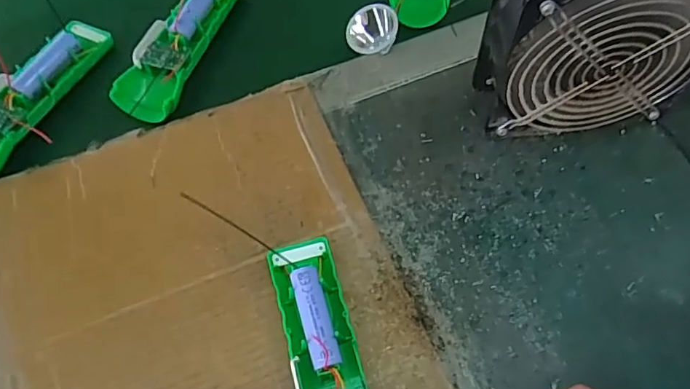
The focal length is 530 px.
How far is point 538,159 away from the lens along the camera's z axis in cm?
39.5

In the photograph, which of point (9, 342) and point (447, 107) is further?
point (447, 107)

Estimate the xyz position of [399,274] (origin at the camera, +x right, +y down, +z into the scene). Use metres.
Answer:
(0.038, 0.055, 0.363)

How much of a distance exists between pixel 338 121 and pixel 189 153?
0.114 m

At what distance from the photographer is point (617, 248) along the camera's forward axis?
0.363 metres

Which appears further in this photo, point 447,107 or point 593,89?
point 447,107

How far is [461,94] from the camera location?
0.421 metres

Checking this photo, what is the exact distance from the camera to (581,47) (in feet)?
1.026

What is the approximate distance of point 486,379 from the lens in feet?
1.097

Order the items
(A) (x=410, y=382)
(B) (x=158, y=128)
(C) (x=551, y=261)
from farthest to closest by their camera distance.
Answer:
(B) (x=158, y=128)
(C) (x=551, y=261)
(A) (x=410, y=382)

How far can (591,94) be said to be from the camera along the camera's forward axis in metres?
0.356

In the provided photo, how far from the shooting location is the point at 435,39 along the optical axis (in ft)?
1.434

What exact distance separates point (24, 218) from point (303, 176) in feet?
0.646

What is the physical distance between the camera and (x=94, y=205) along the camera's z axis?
0.391 m

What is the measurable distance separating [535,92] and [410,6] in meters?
0.157

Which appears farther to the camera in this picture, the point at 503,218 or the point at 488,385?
the point at 503,218

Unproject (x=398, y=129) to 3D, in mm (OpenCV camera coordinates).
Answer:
(42, -50, 414)

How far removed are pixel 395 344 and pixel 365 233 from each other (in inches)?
3.17

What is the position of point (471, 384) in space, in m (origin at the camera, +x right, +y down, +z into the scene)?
(0.082, 0.123, 0.333)

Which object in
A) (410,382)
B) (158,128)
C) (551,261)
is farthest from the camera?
(158,128)

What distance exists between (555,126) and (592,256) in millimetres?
99

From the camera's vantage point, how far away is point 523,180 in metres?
0.390

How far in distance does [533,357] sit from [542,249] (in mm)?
76
